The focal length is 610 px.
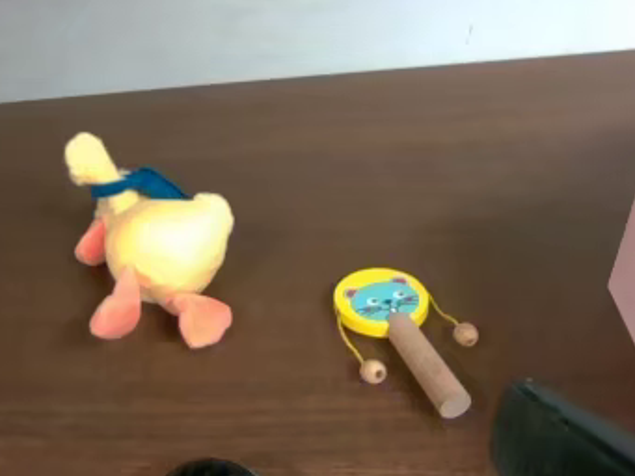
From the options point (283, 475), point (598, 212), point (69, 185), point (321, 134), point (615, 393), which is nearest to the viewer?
point (283, 475)

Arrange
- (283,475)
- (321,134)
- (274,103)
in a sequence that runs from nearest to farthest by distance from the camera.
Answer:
1. (283,475)
2. (321,134)
3. (274,103)

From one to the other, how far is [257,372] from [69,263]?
0.535ft

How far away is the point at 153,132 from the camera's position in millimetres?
537

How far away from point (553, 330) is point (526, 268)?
0.048m

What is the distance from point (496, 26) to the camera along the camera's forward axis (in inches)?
23.46

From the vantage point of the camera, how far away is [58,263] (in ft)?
1.283

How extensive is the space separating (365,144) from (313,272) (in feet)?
0.532

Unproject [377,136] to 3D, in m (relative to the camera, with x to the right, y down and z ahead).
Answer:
(0.047, -0.084, 0.508)

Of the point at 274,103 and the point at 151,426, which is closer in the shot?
the point at 151,426

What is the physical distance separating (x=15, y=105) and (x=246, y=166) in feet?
1.021

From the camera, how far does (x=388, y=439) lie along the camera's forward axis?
0.286m

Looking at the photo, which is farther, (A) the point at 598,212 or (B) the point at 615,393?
(A) the point at 598,212

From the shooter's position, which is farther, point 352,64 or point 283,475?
point 352,64

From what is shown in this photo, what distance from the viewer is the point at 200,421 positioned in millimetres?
293

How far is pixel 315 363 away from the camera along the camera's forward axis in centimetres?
32.1

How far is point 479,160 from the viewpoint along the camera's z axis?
0.471 m

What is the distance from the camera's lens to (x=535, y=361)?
0.320 m

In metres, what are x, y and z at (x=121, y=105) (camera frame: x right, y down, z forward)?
(-0.200, -0.136, 0.591)

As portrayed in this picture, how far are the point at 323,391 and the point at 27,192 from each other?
0.308 meters

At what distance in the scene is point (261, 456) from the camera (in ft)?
0.912

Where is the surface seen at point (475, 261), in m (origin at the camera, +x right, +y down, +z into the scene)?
(0.092, 0.013, 0.381)
